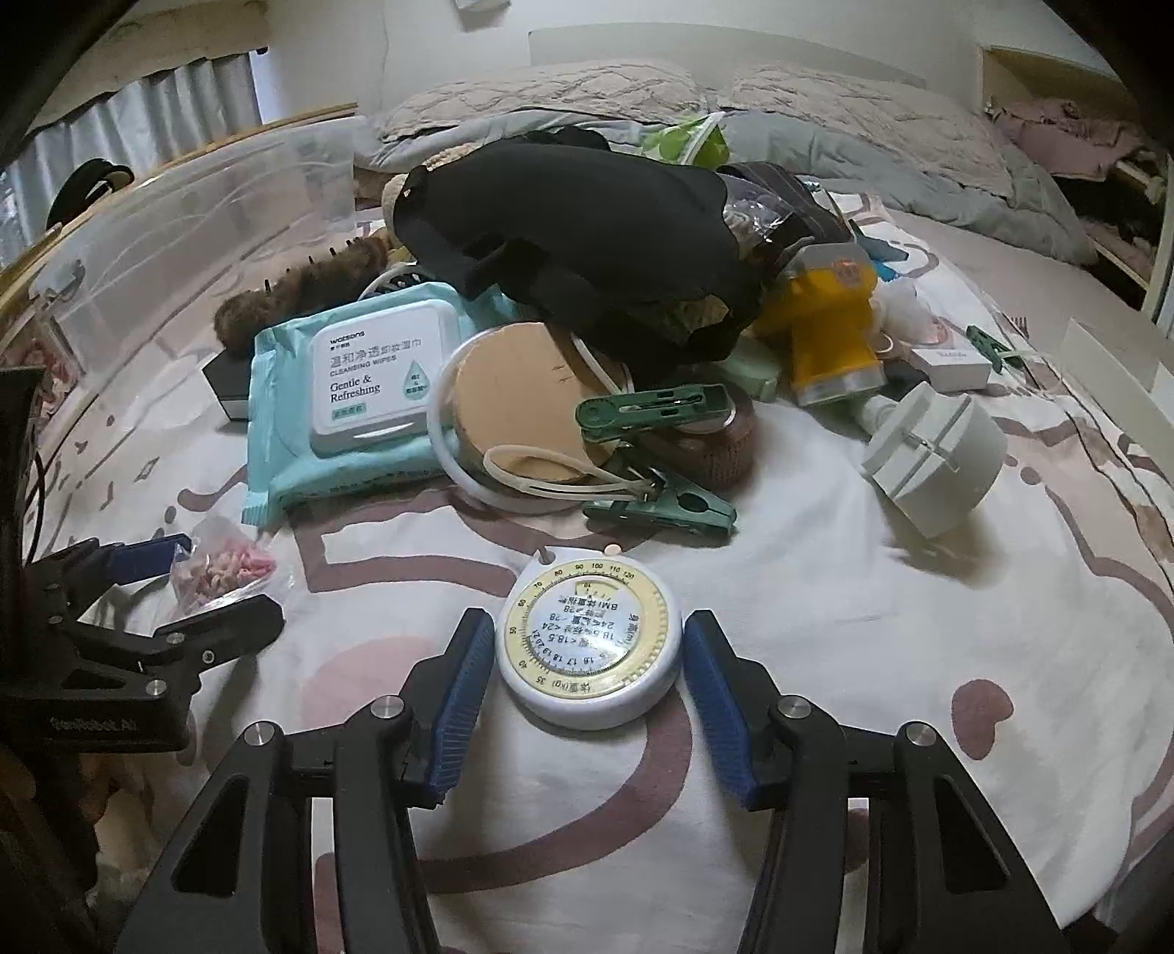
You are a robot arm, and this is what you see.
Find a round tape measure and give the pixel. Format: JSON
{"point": [591, 646]}
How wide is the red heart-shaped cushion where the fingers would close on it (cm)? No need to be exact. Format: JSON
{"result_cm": null}
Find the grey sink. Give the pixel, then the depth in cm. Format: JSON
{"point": null, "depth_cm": null}
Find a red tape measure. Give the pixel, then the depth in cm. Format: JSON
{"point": null, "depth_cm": null}
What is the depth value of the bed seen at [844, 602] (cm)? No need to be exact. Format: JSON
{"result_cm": 12}
